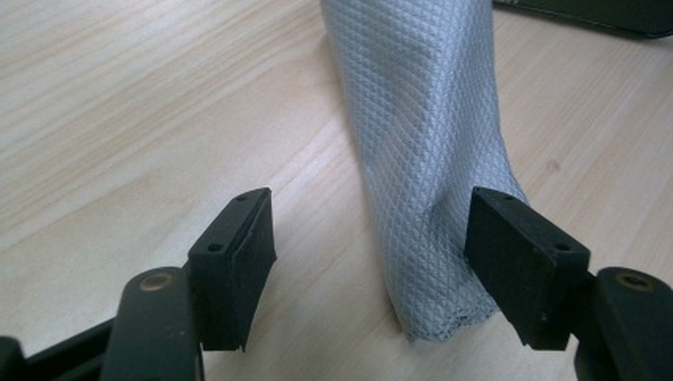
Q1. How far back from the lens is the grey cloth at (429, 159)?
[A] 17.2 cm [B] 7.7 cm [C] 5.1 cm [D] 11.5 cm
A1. D

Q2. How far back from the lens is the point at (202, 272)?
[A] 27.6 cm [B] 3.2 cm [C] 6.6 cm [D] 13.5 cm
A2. C

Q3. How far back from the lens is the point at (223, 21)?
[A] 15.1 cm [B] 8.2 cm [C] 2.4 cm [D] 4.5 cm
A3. A

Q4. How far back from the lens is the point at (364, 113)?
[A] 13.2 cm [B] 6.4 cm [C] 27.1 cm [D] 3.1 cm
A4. A

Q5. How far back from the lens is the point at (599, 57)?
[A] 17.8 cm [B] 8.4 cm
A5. A

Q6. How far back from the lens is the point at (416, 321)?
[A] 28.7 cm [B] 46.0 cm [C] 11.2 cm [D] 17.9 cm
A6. C

